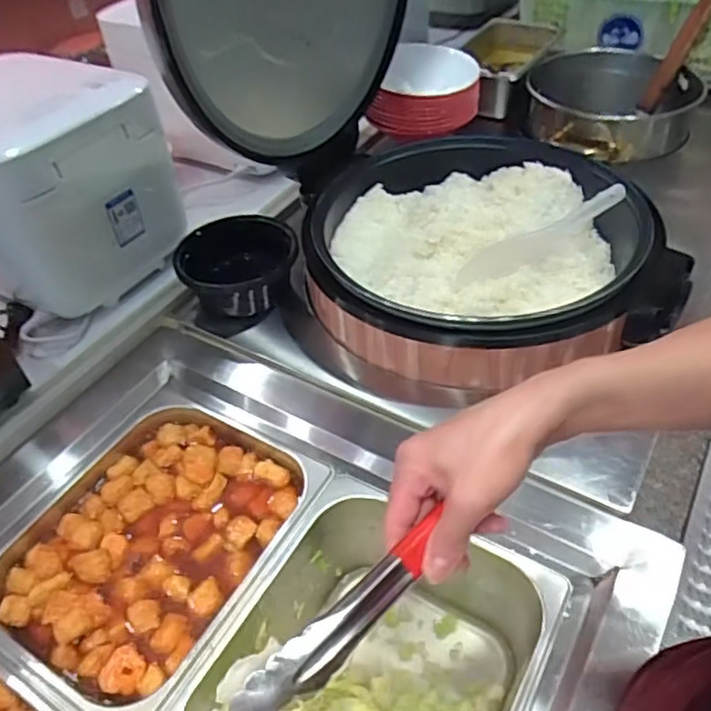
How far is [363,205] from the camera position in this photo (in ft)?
3.19

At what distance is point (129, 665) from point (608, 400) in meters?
0.49

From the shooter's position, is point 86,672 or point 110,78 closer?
point 86,672

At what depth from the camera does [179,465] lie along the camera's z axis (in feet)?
2.49

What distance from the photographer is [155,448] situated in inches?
30.77

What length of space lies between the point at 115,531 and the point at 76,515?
54mm

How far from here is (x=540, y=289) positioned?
900 millimetres

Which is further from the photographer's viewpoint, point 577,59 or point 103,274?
point 577,59

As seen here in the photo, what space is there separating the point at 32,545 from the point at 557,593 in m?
0.55

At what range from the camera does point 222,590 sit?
644 millimetres

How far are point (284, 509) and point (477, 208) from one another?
525 mm

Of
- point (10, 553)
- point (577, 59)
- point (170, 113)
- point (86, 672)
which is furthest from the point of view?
point (577, 59)

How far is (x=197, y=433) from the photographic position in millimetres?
783

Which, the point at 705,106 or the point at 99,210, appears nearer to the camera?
the point at 99,210

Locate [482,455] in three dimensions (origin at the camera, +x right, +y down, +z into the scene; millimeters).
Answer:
(74, 58, 374)

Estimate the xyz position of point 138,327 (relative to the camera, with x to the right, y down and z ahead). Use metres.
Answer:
(-0.294, -0.038, 0.870)

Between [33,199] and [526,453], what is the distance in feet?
2.04

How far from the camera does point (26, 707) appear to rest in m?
0.57

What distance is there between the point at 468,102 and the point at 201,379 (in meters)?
0.65

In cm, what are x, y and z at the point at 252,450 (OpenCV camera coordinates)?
(-12.2, 11.3, 75.7)

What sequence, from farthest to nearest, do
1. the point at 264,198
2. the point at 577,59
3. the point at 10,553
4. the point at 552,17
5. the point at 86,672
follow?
the point at 552,17 > the point at 577,59 > the point at 264,198 > the point at 10,553 > the point at 86,672

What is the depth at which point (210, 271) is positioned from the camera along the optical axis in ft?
2.85

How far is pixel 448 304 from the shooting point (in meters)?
0.89
